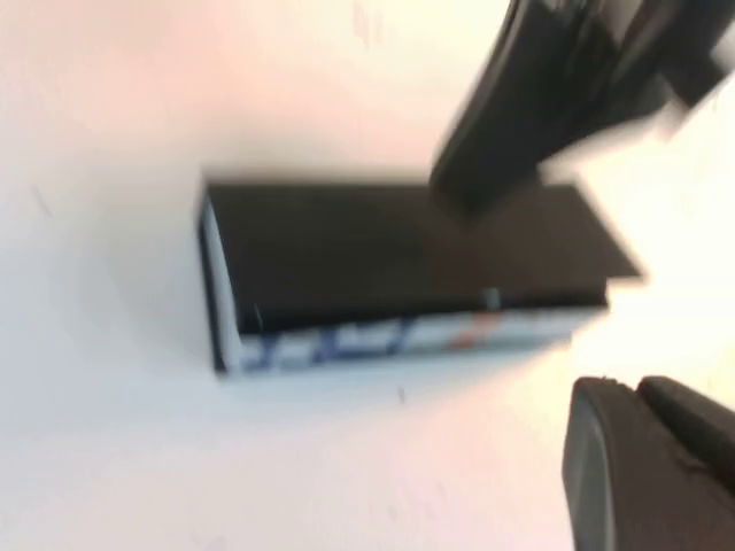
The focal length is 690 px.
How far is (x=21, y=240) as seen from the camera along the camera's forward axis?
29.1cm

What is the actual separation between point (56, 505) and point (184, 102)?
191 mm

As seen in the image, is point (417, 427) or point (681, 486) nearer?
point (681, 486)

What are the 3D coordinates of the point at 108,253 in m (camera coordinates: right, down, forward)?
(-0.108, -0.014, 0.297)

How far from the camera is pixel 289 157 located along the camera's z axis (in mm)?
345

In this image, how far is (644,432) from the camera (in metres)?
0.092

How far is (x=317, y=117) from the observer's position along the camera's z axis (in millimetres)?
359

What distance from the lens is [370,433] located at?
286mm

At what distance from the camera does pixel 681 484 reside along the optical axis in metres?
0.080

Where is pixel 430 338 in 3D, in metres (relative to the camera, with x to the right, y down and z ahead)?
(0.028, 0.023, 0.295)

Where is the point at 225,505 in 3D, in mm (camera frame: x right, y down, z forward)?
(-52, 84, 264)

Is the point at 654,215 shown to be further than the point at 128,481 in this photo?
Yes

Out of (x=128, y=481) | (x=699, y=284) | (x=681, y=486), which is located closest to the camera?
(x=681, y=486)

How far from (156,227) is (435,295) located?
0.421 ft

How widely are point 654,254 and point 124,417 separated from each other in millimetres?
276

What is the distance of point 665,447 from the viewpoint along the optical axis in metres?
0.089

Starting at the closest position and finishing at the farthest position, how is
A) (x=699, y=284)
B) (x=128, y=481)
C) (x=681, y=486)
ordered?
(x=681, y=486)
(x=128, y=481)
(x=699, y=284)

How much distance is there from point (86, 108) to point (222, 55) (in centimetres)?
7.5

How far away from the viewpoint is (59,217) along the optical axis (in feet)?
0.976

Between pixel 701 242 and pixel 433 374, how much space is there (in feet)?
0.606

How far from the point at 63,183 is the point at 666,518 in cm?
29.0

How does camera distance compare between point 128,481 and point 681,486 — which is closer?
point 681,486

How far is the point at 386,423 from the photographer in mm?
289
